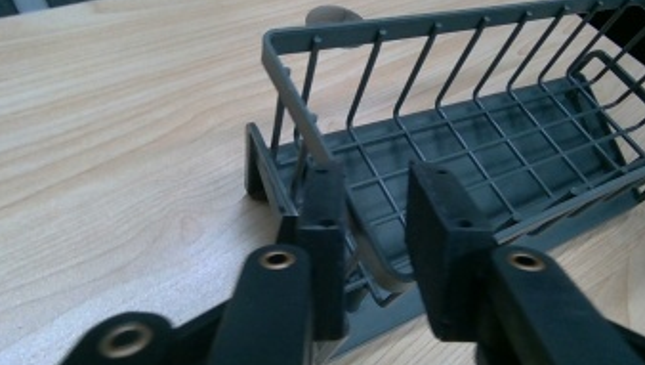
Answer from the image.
If you measured straight from the spot at x=291, y=2 to the spot at x=504, y=104 with a ruler, what would you get?
17.5cm.

Tell me the distance from the viewpoint to the spot at x=399, y=75.
29.5cm.

Determine whether the spot at x=144, y=148 or the spot at x=291, y=2 is closer to the camera.
The spot at x=144, y=148.

